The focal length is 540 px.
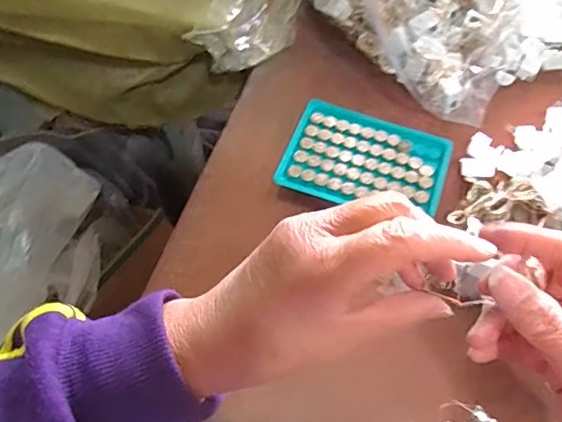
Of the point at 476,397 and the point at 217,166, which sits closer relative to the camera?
the point at 476,397

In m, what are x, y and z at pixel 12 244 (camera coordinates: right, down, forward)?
(-0.264, 0.033, 0.543)

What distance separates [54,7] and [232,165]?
0.787ft

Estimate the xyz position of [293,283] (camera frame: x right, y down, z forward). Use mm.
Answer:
(5, 29, 215)

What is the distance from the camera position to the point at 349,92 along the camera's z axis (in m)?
0.500

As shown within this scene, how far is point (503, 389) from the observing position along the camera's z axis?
0.356 m

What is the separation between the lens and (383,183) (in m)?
0.434

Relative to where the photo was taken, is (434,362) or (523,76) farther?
(523,76)

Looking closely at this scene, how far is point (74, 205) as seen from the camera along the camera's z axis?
2.198ft

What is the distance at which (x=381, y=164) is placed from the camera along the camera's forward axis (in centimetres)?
44.3

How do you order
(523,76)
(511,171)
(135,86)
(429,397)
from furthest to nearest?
(135,86) > (523,76) > (511,171) > (429,397)

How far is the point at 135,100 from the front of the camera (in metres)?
0.610

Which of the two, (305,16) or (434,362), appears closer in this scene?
(434,362)

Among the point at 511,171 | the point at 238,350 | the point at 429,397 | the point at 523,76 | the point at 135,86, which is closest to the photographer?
the point at 238,350

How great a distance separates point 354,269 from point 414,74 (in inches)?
12.97

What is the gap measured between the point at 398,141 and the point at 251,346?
0.912ft

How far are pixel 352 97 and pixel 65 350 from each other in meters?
0.341

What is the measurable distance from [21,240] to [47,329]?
33.9 centimetres

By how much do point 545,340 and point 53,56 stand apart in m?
0.585

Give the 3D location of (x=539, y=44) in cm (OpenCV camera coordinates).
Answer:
(25.2, -16.3, 50.7)

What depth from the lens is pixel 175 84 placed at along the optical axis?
60.8 cm

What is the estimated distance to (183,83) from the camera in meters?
0.608

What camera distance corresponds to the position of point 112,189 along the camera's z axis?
2.659ft
